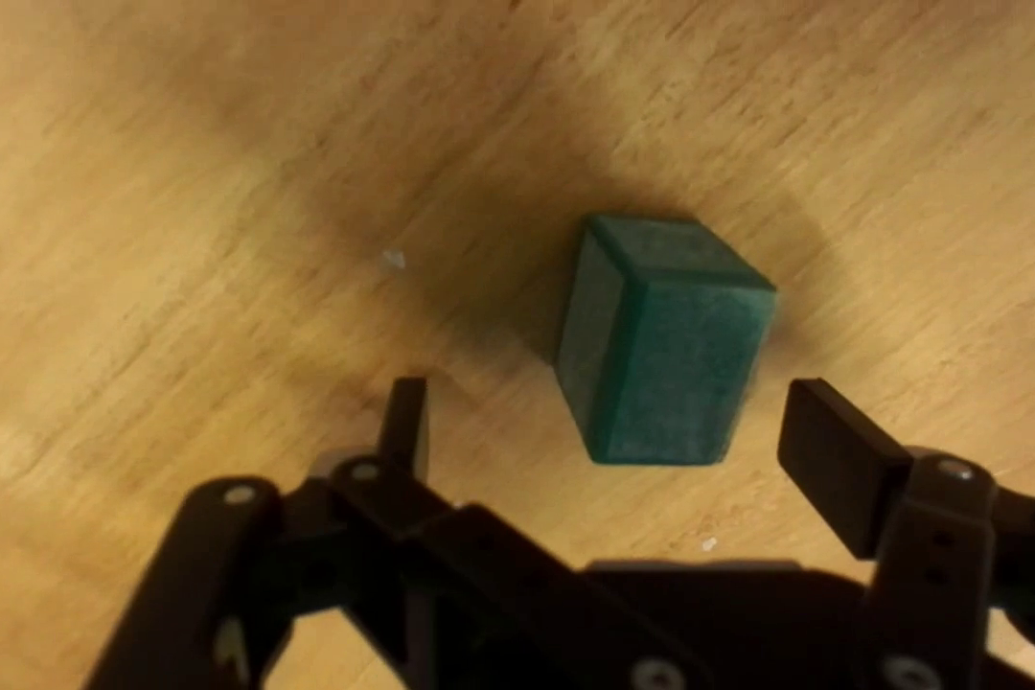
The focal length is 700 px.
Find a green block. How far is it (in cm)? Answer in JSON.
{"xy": [685, 373], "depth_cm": 13.0}
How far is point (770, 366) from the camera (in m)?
0.18
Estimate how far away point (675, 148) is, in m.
0.15
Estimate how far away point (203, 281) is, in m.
0.15
